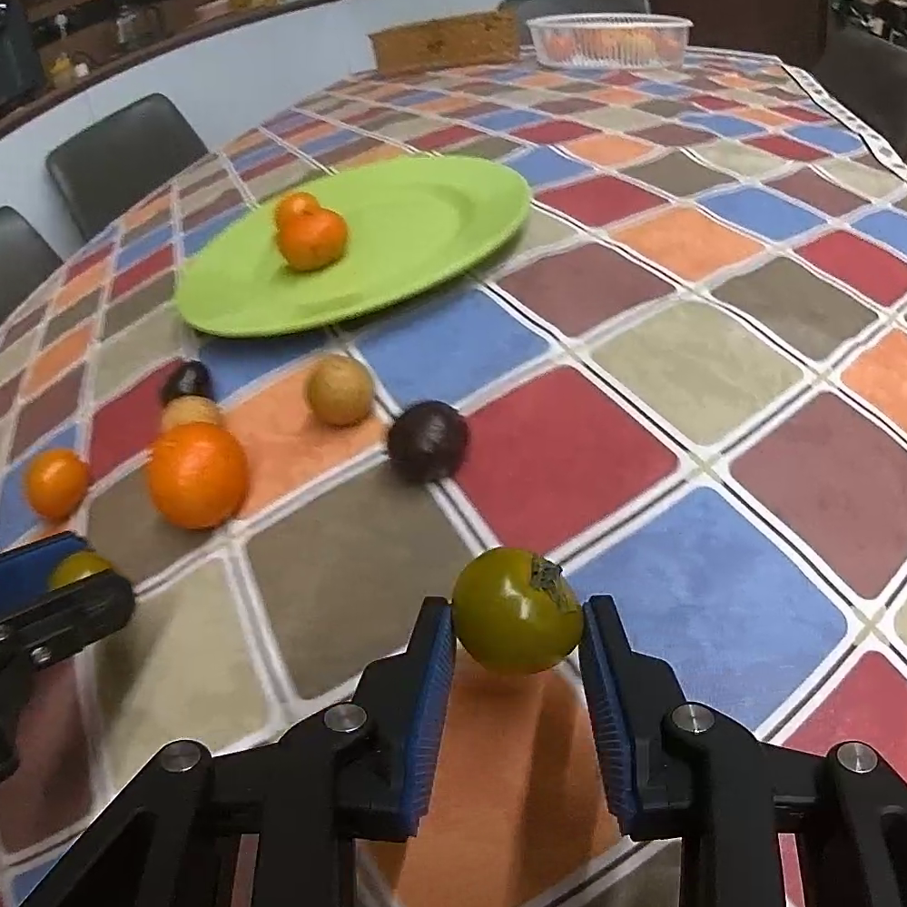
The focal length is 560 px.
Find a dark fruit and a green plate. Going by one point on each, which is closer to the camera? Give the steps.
Dark fruit: pixel (429, 431), depth ≈ 17.8 cm
Green plate: pixel (425, 219), depth ≈ 31.9 cm
Comparison: 17.8 < 31.9
Closer: dark fruit
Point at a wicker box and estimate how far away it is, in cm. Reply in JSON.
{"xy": [480, 38], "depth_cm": 75.2}
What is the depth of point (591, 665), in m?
0.097
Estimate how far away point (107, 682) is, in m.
0.145
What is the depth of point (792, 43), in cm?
159.4
